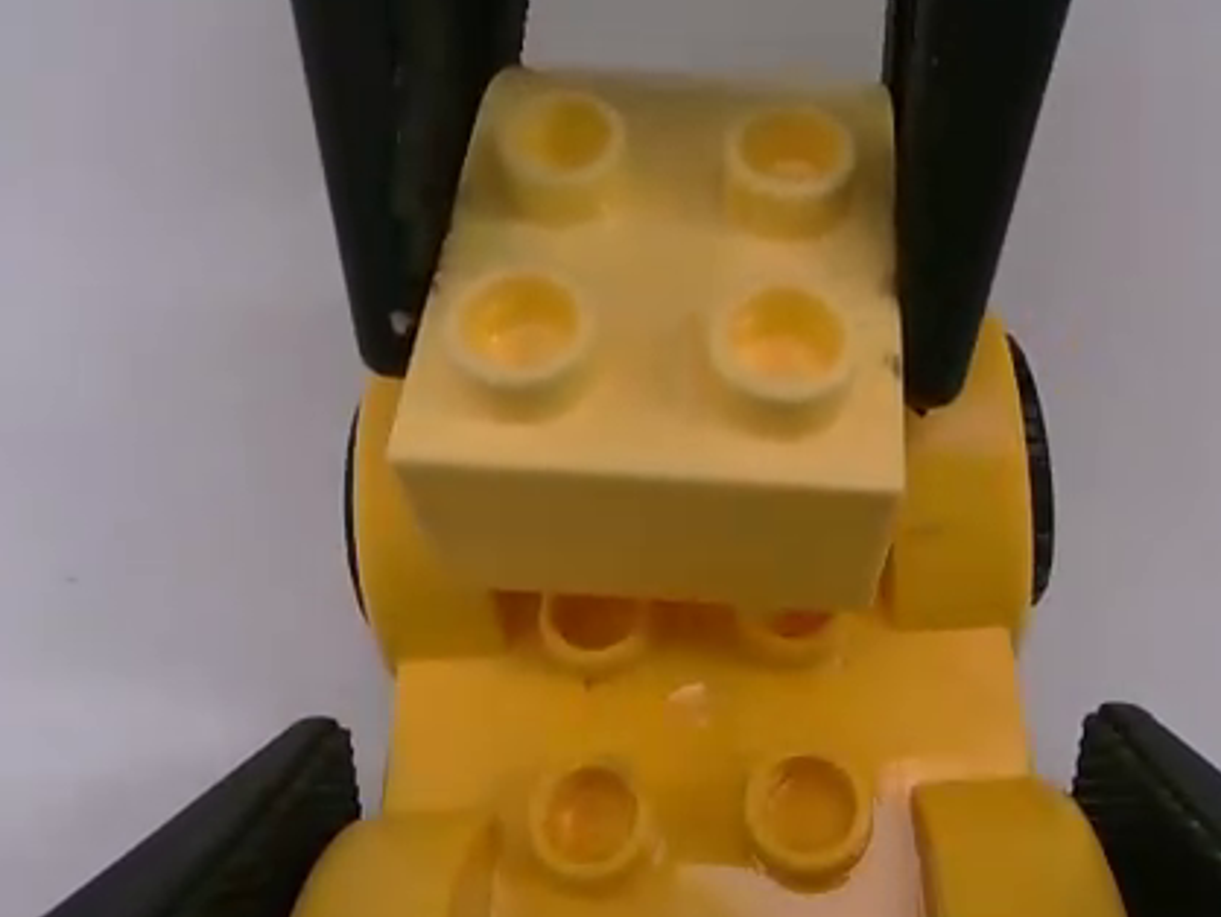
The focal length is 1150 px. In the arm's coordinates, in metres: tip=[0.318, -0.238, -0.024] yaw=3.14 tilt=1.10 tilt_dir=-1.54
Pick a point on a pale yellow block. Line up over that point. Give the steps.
Pale yellow block: at (623, 424)
Where the gripper would land: (717, 778)
Offset right in the picture ≈ -0.003 m
Offset up in the picture ≈ 0.010 m
Picture right, in the arm's axes = (cos(yaw), sin(yaw)) = (cos(3.14), sin(3.14)) = (-1.000, 0.002)
Picture up, in the arm's axes = (-sin(yaw), cos(yaw)) = (-0.002, -1.000)
Move = offset right * picture right + offset up * picture up = -0.003 * (-1.000, 0.002) + 0.010 * (-0.002, -1.000) = (0.003, -0.010) m
Goal = tip + move = (0.318, -0.238) + (0.003, -0.010) = (0.321, -0.248) m
Length of the move = sqrt(0.003^2 + (-0.010)^2) = 0.010 m
Lined up already (within 0.02 m)? 0.010 < 0.02, so yes
